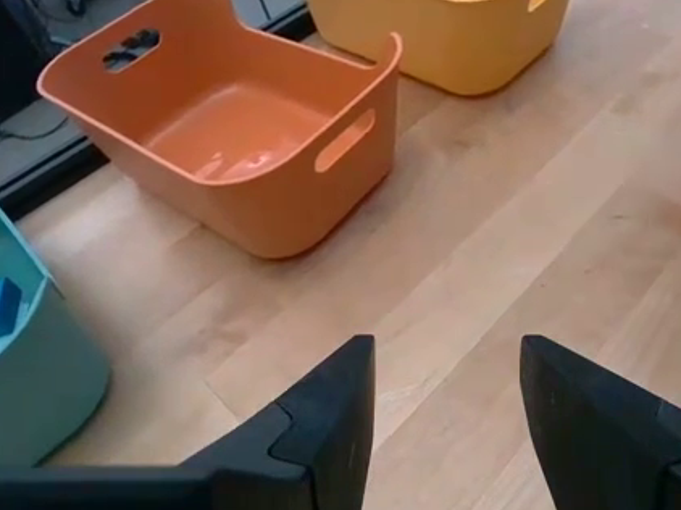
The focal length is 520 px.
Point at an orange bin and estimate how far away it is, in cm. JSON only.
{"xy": [234, 117], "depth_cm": 39.2}
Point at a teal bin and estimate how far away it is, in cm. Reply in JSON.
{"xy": [8, 405], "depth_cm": 21.1}
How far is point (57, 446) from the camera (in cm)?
25.6
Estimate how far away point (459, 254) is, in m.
0.295
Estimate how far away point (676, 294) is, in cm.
26.3
